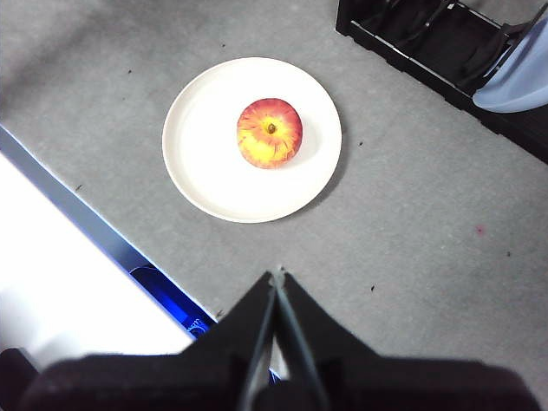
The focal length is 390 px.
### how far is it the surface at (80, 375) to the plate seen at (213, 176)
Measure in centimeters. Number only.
40.1

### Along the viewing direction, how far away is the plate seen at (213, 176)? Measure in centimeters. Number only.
44.8

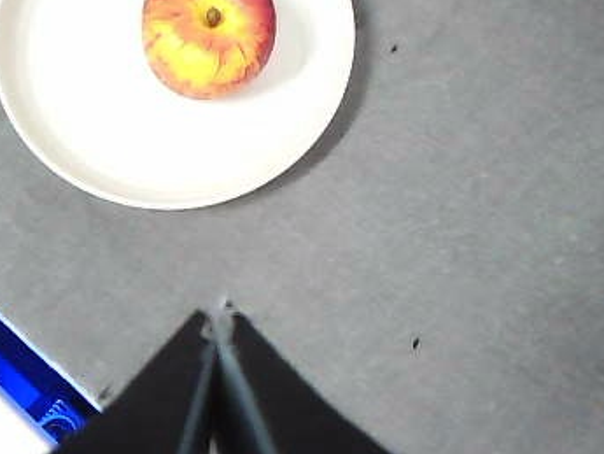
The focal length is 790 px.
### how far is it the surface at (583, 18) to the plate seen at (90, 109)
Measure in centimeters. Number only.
28.6

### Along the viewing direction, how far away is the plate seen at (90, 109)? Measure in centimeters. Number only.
43.3

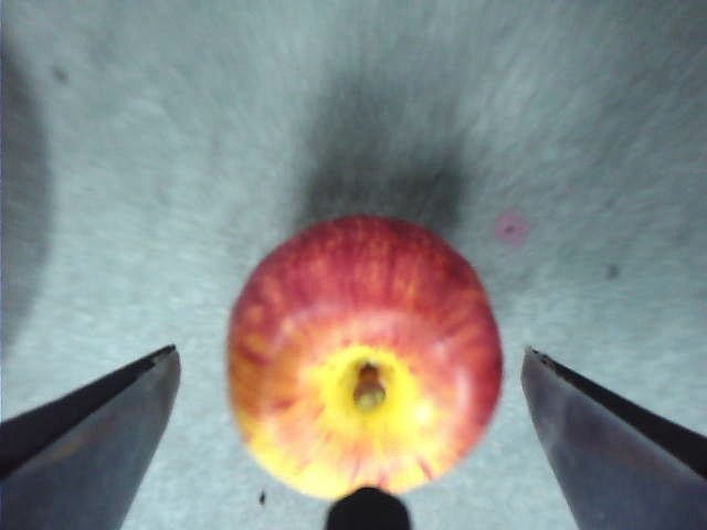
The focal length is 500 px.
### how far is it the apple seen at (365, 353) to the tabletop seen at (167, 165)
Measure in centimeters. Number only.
10.6

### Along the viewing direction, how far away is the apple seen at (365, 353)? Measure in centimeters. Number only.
11.2

